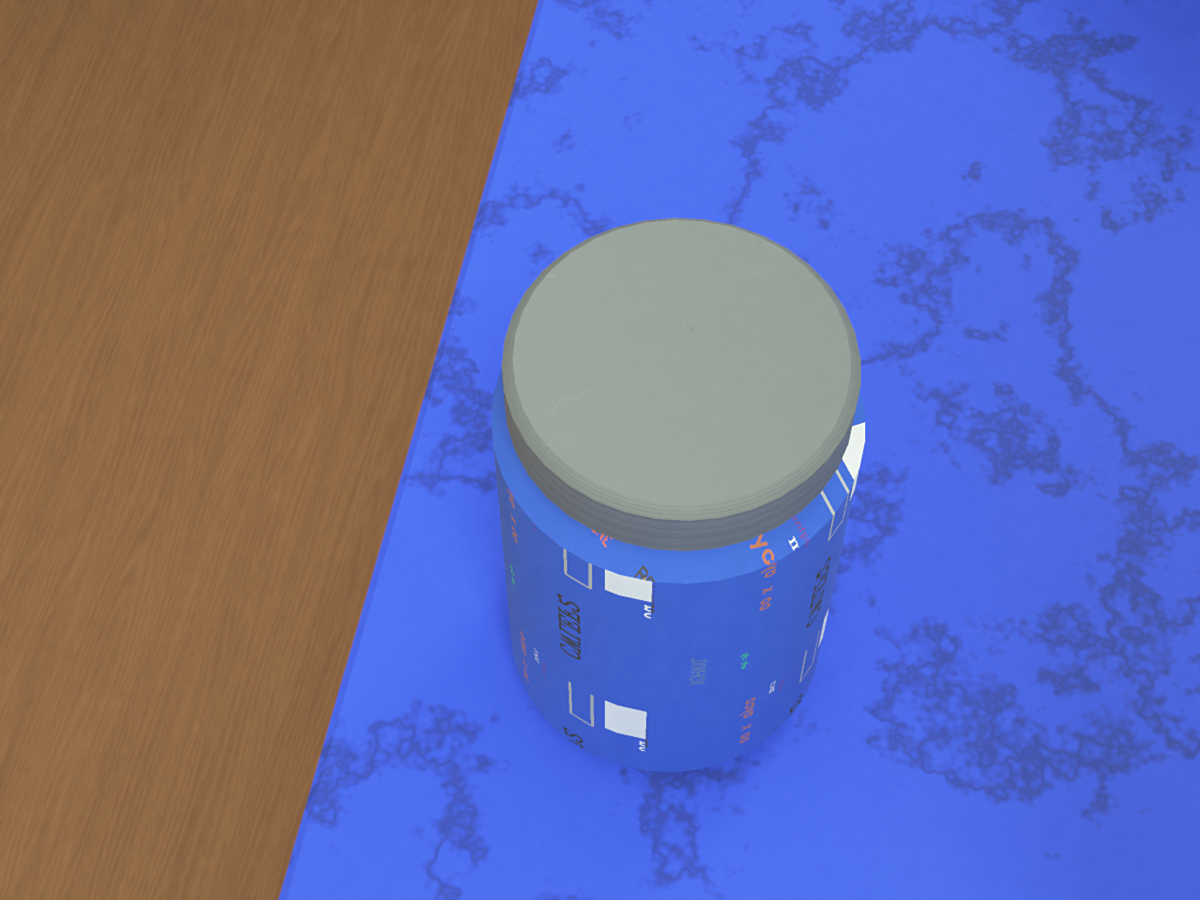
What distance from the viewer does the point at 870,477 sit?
1.552 ft

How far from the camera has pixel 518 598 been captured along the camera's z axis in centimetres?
40.1

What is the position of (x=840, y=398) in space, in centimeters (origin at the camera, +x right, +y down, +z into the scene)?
(4.1, -0.9, 34.9)

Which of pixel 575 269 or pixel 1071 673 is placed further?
pixel 1071 673

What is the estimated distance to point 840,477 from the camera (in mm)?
362

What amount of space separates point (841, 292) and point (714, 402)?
0.520ft

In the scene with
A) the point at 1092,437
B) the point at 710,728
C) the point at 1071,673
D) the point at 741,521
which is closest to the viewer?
the point at 741,521

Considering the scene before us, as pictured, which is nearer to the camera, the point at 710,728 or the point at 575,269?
the point at 575,269

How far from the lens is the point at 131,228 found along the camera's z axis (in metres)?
1.680

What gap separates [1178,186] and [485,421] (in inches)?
7.34

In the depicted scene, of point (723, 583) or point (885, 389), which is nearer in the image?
point (723, 583)

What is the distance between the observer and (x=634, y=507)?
340 millimetres

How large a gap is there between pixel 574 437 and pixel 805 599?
0.064 meters

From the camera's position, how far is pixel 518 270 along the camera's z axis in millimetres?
503

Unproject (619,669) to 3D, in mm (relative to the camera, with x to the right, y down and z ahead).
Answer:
(4, 42, 389)

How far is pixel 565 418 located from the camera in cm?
34.7

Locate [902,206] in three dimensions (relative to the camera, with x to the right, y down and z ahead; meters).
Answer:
(0.076, -0.061, 0.512)

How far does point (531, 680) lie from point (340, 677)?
3.509ft

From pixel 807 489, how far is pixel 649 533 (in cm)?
2.8

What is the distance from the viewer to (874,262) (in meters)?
0.504

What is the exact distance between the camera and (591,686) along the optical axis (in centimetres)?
40.2

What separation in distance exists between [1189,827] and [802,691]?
86 millimetres

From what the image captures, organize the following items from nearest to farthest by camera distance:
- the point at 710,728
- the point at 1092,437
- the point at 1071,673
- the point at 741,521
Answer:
the point at 741,521 < the point at 710,728 < the point at 1071,673 < the point at 1092,437
